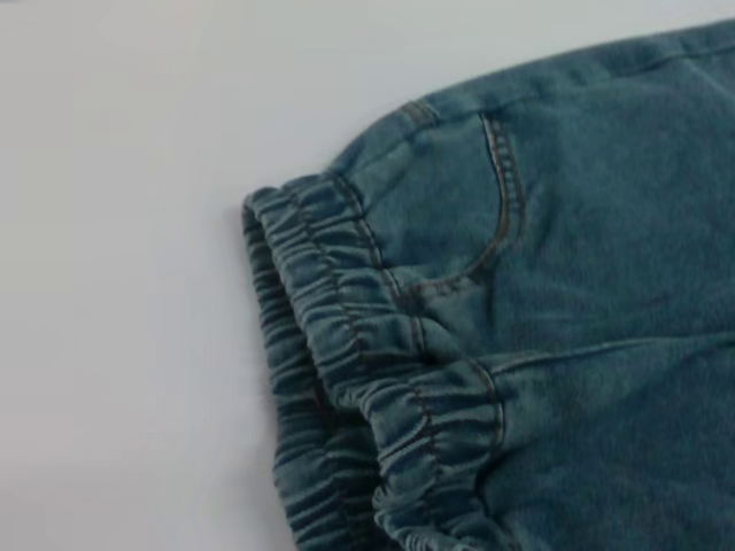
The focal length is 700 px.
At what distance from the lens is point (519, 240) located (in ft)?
1.006

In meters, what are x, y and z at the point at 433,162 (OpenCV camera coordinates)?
(0.034, -0.054, 0.322)

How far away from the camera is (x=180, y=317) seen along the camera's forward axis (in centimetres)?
28.7

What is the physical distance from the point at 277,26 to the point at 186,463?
232 millimetres

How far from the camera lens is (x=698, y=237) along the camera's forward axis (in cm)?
31.0

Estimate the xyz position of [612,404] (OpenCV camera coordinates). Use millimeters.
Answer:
(94, 47, 263)

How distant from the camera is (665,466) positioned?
25.5cm

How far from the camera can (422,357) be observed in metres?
0.260

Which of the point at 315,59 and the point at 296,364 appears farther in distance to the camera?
the point at 315,59

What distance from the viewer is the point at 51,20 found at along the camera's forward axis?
1.222ft

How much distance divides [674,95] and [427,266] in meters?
0.163

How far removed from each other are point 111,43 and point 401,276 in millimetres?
203

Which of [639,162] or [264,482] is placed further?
[639,162]

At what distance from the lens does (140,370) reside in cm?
27.6

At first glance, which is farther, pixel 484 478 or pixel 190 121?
pixel 190 121

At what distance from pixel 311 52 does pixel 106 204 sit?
0.132m

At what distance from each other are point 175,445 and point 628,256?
0.664 ft

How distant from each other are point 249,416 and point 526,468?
0.340 ft

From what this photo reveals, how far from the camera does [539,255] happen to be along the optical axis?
0.993ft

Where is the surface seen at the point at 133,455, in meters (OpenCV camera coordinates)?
(-0.083, 0.065, 0.259)

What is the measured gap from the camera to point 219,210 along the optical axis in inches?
12.35
